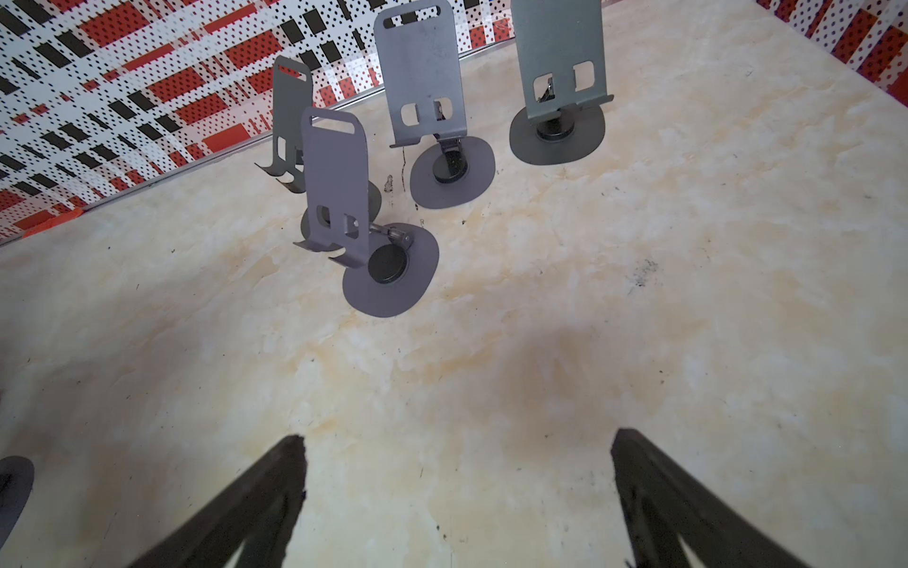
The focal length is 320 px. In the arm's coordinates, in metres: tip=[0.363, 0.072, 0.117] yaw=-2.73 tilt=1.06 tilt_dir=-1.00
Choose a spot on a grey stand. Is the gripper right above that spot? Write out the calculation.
Grey stand: at (569, 20)
Going straight down, the gripper lands at: (506, 477)
Gap right in the image ≈ 0.077 m
Gap up in the image ≈ 0.245 m
Image right, in the arm's axes = (cos(yaw), sin(yaw)) = (cos(-2.73), sin(-2.73)) = (-0.916, -0.400)
Image up, in the arm's axes = (-sin(yaw), cos(yaw)) = (0.400, -0.916)
Move = gap right * image right + gap up * image up = 0.077 * (-0.916, -0.400) + 0.245 * (0.400, -0.916) = (0.027, -0.255) m
New position = tip + move = (0.363, 0.072) + (0.027, -0.255) = (0.390, -0.183) m
Distance to move = sqrt(0.027^2 + (-0.255)^2) = 0.256 m
Lined up (within 0.02 m)? 0.256 >= 0.02, so no
